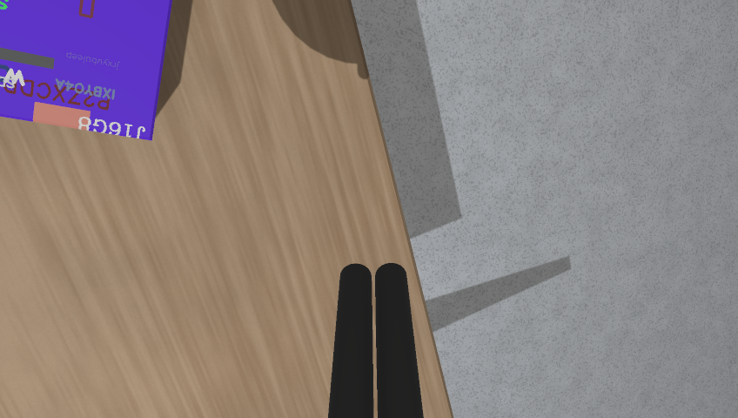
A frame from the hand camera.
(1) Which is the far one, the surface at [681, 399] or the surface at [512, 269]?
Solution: surface at [681, 399]
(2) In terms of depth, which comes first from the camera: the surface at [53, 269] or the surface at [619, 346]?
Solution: surface at [53, 269]
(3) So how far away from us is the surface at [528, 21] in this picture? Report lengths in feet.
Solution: 4.4
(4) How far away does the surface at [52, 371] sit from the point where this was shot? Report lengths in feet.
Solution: 0.7
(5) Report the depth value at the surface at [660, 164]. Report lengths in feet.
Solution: 5.2
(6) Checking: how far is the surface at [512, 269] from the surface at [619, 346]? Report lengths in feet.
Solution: 1.5
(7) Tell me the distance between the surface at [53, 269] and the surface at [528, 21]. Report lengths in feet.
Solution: 4.2
